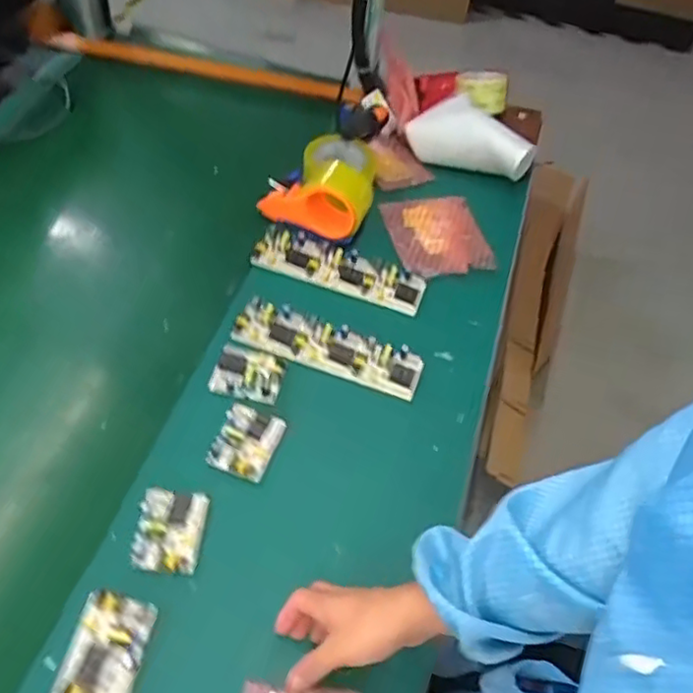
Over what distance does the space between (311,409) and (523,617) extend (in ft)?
1.262

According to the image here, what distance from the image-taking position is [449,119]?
1.012 meters

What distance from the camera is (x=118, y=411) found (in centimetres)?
77.8

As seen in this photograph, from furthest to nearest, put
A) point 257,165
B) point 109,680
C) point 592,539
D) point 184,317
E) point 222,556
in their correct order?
point 257,165
point 184,317
point 222,556
point 109,680
point 592,539

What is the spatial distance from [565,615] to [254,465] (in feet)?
1.244

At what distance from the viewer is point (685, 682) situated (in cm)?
30.5

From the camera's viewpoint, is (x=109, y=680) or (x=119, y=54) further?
(x=119, y=54)

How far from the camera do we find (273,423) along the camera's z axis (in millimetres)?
755

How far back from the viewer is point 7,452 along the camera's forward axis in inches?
37.74

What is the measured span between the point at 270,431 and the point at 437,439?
201mm

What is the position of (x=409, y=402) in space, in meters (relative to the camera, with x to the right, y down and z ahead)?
(0.079, 0.069, 0.800)

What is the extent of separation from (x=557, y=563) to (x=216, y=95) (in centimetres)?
110.9

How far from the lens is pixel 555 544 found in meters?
0.447

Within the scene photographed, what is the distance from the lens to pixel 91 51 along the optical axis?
1260 millimetres

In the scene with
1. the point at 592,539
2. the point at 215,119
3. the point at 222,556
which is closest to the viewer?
the point at 592,539

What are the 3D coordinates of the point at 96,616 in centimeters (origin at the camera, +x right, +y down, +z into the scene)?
(-23.8, 25.7, 61.5)

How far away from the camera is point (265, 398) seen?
0.780 meters

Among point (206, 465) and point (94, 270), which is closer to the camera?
point (206, 465)

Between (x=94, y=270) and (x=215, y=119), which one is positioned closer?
(x=94, y=270)

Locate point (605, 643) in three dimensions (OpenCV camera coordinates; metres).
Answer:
(0.146, 0.167, 0.364)

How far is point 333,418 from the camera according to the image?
779mm

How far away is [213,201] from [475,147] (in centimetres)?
42.5

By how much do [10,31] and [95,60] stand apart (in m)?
0.153
